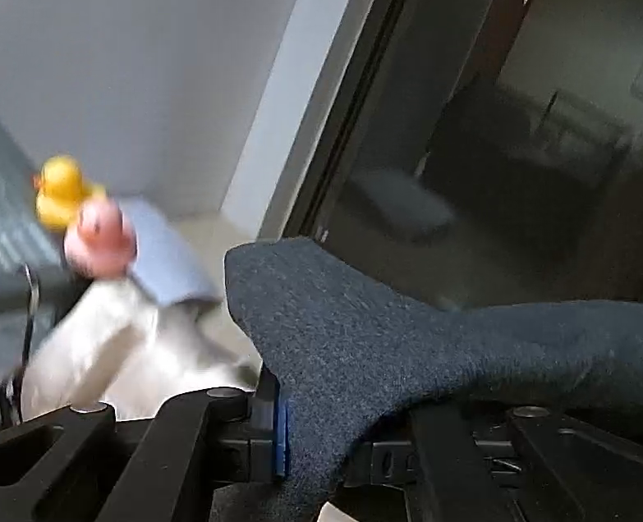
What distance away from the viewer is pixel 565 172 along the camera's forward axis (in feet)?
3.852

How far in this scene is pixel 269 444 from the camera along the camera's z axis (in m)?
0.100

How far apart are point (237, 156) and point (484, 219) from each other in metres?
0.573

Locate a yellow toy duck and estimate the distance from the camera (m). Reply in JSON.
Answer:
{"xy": [63, 192], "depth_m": 0.358}

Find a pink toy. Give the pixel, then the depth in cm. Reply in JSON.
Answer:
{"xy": [103, 239], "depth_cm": 33.4}

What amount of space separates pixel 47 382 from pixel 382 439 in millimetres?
295

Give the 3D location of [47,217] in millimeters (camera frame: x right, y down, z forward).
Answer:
(-173, -25, 362)

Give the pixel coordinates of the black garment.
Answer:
[447, 352]

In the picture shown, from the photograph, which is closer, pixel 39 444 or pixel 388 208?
pixel 39 444

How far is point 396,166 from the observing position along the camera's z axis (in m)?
1.397

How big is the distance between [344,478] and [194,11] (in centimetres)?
108.3

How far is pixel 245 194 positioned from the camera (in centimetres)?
141.6

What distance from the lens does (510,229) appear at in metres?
1.276

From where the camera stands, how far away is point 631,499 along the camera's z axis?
0.217ft

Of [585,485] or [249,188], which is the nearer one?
[585,485]

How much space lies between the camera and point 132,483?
7.3 cm

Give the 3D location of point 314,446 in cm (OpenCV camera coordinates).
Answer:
(-0.1, 3.2, 10.2)

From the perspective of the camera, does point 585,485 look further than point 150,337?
No

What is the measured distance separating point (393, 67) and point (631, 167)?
1.879ft

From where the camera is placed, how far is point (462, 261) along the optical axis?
1363mm
